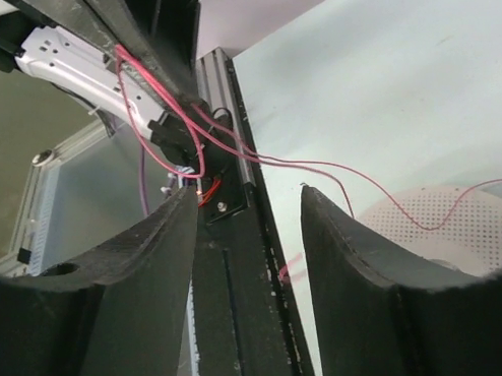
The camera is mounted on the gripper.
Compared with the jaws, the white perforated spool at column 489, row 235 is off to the right.
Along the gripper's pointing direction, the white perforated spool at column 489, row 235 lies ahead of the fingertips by 7.4 cm.
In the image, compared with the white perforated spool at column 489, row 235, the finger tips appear higher.
